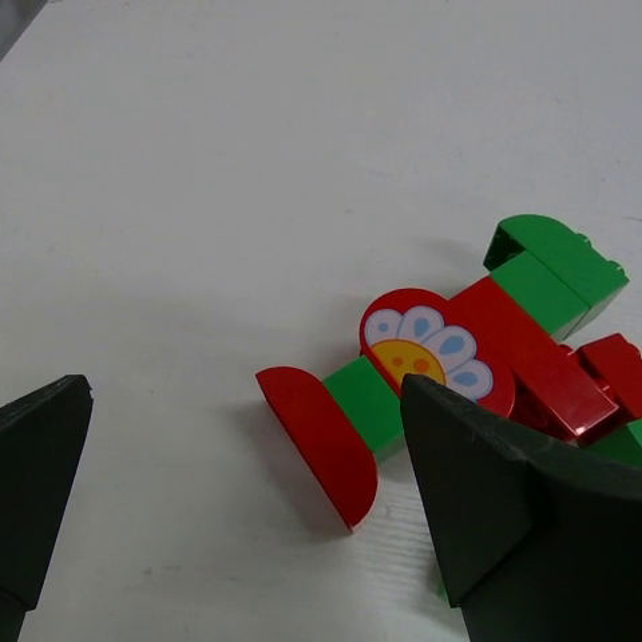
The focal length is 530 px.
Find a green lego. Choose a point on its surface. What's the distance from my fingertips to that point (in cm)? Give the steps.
Where the fingertips would meet: at (241, 385), depth ≈ 14.9 cm
Green lego: at (523, 277), depth ≈ 19.5 cm
Ahead = object depth - fingertip depth = 19.5 - 14.9 = 4.6 cm
Right of the fingertips ≈ 10.4 cm
Down from the fingertips ≈ -3.5 cm
Total distance = √(ahead² + right² + down²) = √(4.6² + 10.4² + (-3.5)²) = 11.9 cm
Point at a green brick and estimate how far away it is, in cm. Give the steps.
Position in the image: (595, 277)
Opposite edges: (497, 226), (610, 301)
Size in pixels = √((610 - 497)² + (301 - 226)²) = 136 px
True size ≈ 4.9 cm
Distance = focal length × true size / size in pixels = 530 × 4.9 / 136 = 19.1 cm
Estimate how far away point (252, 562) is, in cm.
19.1
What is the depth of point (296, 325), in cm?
24.1
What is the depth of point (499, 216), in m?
0.273
